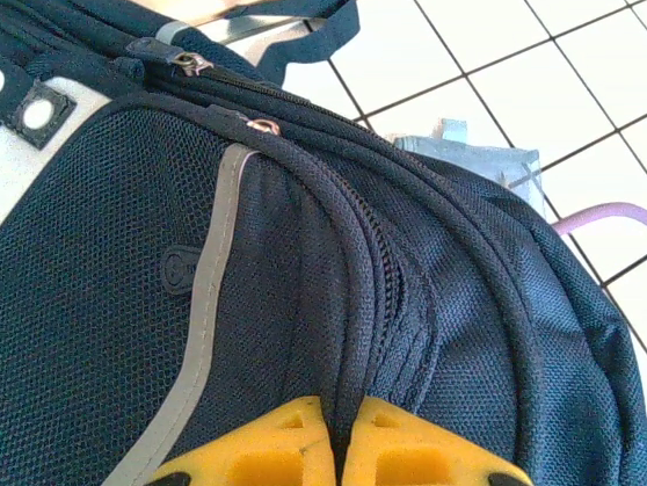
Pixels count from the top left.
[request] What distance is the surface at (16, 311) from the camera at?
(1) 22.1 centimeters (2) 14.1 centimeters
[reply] 2
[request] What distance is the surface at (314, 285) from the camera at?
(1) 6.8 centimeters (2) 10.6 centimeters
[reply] 2
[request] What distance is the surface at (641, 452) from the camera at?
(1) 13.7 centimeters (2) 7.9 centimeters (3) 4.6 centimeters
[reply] 1
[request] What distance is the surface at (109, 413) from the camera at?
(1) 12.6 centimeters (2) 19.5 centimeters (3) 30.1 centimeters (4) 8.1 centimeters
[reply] 1
